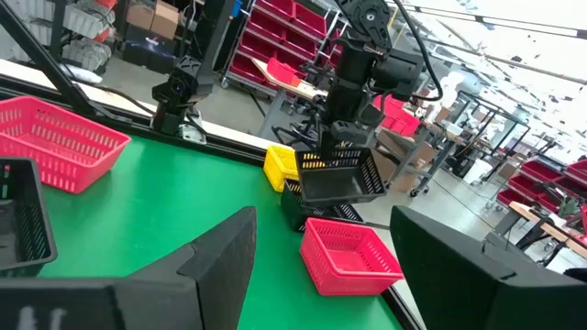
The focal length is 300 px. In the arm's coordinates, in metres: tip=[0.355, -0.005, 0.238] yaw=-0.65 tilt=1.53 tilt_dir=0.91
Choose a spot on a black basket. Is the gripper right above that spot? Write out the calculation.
Black basket: pixel (27, 243)
Spot straight below the gripper: below the image
Offset right in the image ≈ -0.197 m
Offset up in the image ≈ 0.133 m
Image right, in the arm's axes = (cos(yaw), sin(yaw)) = (cos(-0.65), sin(-0.65)) = (0.796, -0.605)
Image up, in the arm's axes = (-sin(yaw), cos(yaw)) = (0.605, 0.796)
Move = offset right × image right + offset up × image up = -0.197 × (0.796, -0.605) + 0.133 × (0.605, 0.796) = (-0.076, 0.225) m
Target = tip + move = (0.355, -0.005) + (-0.076, 0.225) = (0.279, 0.220) m
Length of the move = √((-0.076)² + 0.225²) = 0.237 m
Lined up (within 0.02 m)? 0.237 ≥ 0.02, so no
